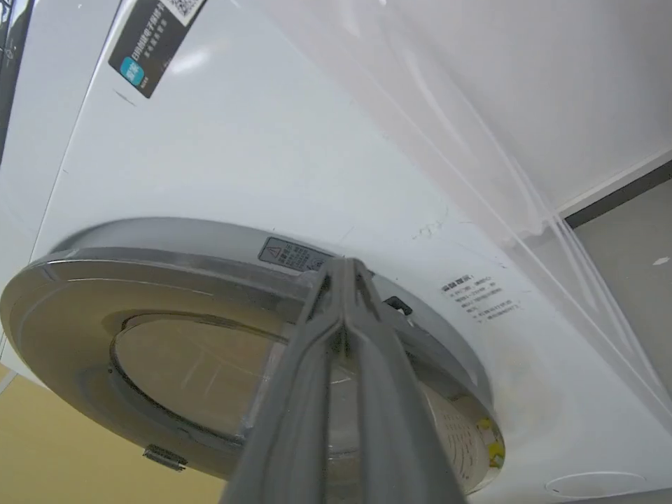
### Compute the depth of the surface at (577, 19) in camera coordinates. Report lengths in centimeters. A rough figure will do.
50 centimeters.

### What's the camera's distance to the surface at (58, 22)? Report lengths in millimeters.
156 millimeters.

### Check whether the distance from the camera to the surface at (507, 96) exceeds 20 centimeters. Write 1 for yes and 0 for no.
1

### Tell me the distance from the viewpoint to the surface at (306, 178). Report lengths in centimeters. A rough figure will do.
19 centimeters.

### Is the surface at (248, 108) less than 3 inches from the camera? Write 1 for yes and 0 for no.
0

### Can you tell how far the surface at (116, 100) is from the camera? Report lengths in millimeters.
176 millimeters.

